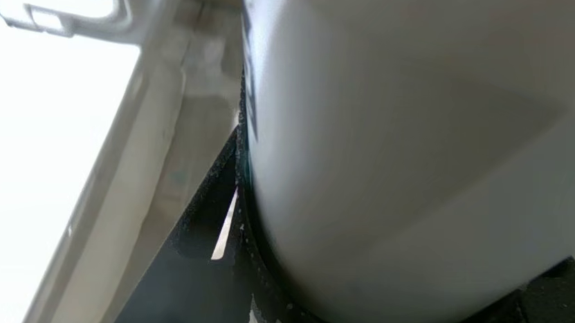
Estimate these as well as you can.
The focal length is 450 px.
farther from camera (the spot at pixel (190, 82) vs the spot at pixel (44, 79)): spot at pixel (190, 82)
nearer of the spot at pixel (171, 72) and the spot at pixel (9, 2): spot at pixel (9, 2)
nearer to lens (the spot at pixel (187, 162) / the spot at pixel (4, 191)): spot at pixel (4, 191)
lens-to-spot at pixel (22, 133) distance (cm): 30.8
